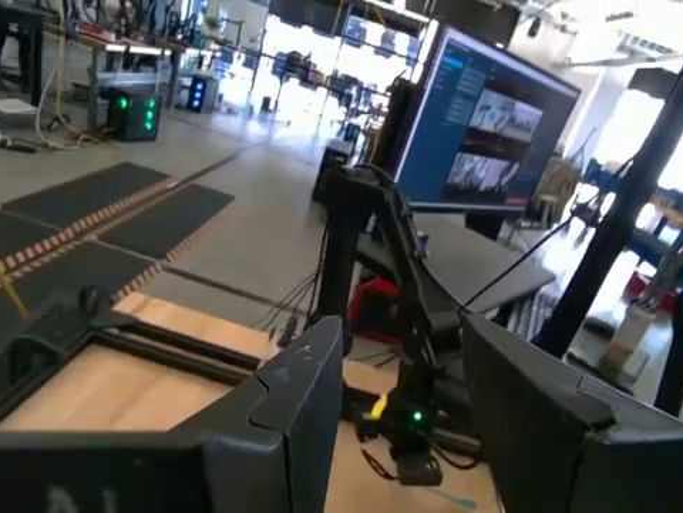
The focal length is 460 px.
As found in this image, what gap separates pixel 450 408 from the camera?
0.56 metres

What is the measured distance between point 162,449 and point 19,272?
2769 mm

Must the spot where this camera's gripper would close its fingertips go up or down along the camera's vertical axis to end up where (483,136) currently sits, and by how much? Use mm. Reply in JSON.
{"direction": "up", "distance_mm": 332}

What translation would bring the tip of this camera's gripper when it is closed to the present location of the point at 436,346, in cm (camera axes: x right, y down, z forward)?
(10.4, 9.3, 46.4)

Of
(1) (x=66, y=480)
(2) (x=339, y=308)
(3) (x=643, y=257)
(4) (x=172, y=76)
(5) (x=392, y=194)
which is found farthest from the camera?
(4) (x=172, y=76)

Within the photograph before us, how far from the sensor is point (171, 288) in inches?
102.19

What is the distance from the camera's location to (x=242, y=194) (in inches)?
166.57

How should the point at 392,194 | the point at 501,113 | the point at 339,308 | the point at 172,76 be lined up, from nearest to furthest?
the point at 392,194, the point at 339,308, the point at 501,113, the point at 172,76

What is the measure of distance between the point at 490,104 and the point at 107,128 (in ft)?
14.65

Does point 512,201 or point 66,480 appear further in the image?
point 512,201

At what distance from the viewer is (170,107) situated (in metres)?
5.83

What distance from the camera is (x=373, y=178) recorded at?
687 millimetres

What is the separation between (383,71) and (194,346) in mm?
5455

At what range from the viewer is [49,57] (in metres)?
4.23

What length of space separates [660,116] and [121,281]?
8.265 feet

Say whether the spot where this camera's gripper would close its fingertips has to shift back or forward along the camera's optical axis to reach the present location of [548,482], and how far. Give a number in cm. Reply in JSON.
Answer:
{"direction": "back", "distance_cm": 4.2}

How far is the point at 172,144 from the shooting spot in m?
5.02

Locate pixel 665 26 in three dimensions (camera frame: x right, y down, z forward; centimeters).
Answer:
(333.5, -236.9, 455.1)

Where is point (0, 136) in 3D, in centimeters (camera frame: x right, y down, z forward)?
(-264.5, -93.4, 368.3)

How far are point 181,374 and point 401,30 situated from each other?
563.4 cm

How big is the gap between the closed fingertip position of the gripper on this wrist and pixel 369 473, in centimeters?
68.0

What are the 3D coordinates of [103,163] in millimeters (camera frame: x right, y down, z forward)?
(-2005, -786, 3967)

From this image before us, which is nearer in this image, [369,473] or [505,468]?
[505,468]

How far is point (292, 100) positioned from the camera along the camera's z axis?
595.6 centimetres

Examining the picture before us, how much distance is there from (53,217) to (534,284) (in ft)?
9.36

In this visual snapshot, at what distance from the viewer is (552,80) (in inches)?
49.32

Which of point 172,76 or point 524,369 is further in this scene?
point 172,76
